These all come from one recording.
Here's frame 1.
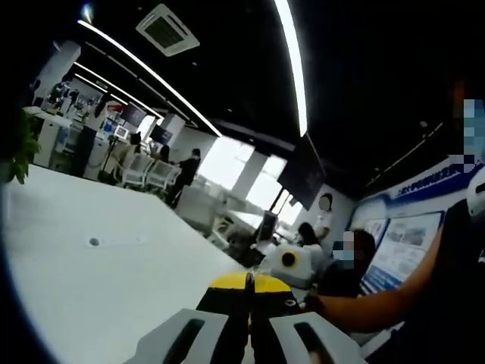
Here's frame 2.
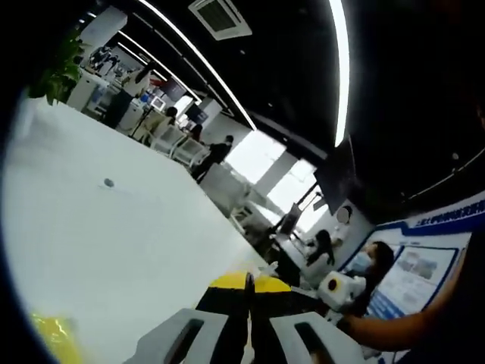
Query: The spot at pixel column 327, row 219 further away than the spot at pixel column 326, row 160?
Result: yes
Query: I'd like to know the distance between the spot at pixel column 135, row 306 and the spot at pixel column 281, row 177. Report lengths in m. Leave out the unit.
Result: 4.94
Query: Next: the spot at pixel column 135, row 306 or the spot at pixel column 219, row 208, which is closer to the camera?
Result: spot at pixel column 135, row 306
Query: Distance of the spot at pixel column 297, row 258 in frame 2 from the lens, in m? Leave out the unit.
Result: 0.92
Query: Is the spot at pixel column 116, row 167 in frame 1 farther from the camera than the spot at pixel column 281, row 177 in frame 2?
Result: no
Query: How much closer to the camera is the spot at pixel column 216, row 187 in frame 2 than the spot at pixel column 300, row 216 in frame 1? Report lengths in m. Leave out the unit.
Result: 2.65
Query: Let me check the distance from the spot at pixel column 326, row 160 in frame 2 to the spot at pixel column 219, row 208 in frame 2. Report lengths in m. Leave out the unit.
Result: 1.12
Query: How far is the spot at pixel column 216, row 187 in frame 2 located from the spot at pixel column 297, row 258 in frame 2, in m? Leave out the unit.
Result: 1.04
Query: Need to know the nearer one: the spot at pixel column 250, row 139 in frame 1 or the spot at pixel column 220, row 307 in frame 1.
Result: spot at pixel column 220, row 307 in frame 1
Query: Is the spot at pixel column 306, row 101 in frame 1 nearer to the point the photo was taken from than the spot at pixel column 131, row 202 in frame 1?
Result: no
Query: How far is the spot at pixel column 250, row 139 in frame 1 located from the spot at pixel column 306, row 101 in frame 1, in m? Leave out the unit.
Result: 3.24
